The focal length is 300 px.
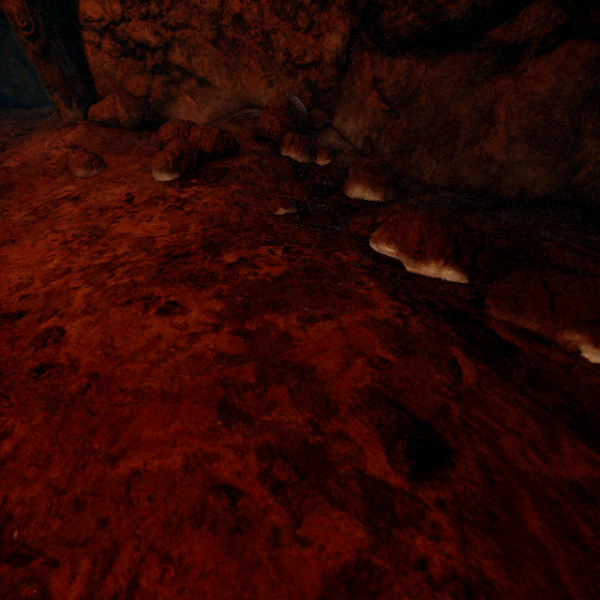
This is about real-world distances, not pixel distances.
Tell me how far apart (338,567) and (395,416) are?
225mm

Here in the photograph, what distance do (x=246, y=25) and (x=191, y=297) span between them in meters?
2.22

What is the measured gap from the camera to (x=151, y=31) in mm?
2168

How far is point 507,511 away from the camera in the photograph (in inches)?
15.6

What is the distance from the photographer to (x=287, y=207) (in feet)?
4.33

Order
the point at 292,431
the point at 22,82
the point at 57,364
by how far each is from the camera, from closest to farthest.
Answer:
the point at 292,431
the point at 57,364
the point at 22,82

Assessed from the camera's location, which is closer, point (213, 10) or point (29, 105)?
point (213, 10)

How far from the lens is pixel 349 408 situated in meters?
0.50

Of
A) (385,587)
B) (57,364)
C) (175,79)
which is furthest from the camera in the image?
(175,79)

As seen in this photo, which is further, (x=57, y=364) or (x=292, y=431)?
(x=57, y=364)

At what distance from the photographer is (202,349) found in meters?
0.61

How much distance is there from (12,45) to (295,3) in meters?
4.25

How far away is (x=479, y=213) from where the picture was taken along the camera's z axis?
4.43 ft

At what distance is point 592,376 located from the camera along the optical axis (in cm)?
66

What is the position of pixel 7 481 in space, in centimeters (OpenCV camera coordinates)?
(-45, 28, 46)

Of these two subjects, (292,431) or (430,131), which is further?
(430,131)

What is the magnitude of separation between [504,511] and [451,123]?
1.69 m

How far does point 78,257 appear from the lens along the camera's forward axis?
1.11 m

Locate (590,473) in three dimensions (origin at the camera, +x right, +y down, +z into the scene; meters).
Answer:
(0.47, 0.28, 0.49)

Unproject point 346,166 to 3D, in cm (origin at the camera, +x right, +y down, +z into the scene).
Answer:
(28, -82, 184)

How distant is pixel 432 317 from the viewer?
2.50ft

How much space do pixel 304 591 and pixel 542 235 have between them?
1.37m

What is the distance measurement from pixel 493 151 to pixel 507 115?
0.15m
